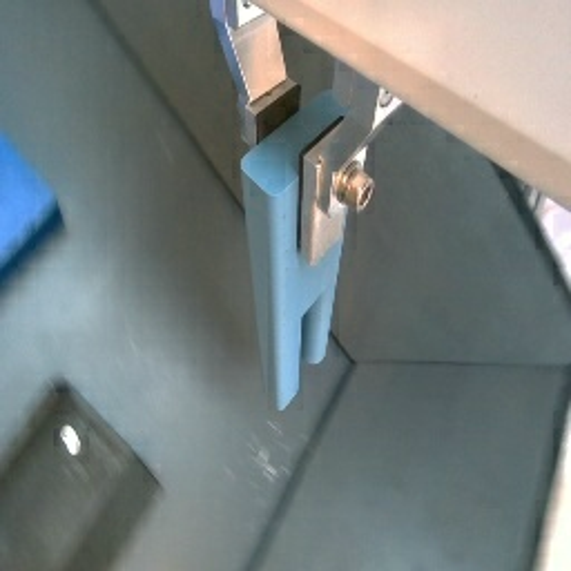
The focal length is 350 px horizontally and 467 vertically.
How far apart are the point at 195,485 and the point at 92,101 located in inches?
11.54

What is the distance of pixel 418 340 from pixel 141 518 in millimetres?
308

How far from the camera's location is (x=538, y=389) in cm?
37.0

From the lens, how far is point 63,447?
28.4 cm

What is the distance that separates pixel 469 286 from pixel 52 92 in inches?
16.98

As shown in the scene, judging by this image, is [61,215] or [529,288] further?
[529,288]

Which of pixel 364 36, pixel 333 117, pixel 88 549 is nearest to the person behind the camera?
pixel 364 36

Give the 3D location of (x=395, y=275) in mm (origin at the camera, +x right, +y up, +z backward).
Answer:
(126, 8, -373)

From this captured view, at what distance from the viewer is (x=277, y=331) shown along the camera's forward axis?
0.585ft

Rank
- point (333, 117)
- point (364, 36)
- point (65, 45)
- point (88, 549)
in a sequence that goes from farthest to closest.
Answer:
point (65, 45)
point (88, 549)
point (333, 117)
point (364, 36)

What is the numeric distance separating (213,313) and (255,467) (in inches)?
5.03

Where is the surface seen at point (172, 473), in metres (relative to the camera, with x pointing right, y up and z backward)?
(-0.100, -0.133, -0.325)

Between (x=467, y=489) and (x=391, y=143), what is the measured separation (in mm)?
264

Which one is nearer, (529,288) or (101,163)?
(101,163)

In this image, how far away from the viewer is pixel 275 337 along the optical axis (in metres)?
0.183

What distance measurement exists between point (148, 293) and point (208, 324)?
0.206 ft

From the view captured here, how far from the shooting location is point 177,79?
0.347 meters

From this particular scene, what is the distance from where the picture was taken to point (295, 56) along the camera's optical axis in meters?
0.321

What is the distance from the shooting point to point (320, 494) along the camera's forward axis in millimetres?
359

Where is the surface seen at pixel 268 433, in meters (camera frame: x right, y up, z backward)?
(-0.011, -0.119, -0.371)

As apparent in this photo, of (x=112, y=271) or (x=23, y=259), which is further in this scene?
(x=112, y=271)

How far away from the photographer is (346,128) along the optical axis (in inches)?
4.40

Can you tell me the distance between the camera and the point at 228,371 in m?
0.360
